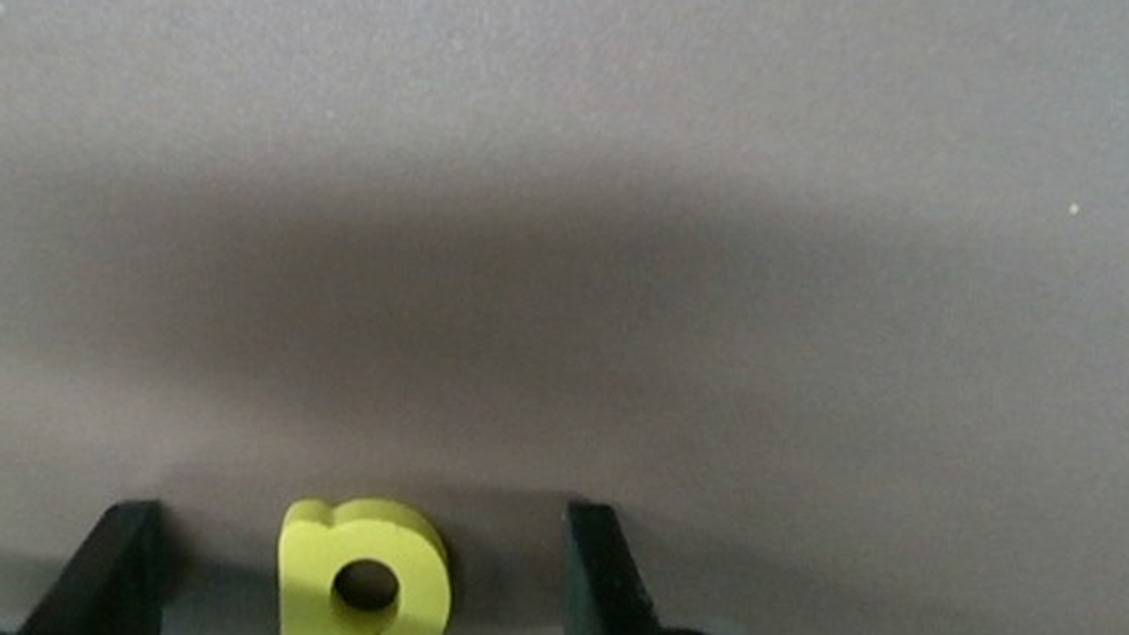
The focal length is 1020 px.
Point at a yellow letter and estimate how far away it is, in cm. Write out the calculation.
Pixel: (329, 633)
Edge pixels: (282, 587), (450, 587)
Apparent span = 450 − 282 = 168 px
True span ≈ 2.5 cm
Depth = focal length × true span / apparent span = 1020 × 2.5 / 168 = 15.2 cm
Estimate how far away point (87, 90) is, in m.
0.145
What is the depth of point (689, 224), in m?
0.147
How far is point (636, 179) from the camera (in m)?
0.146
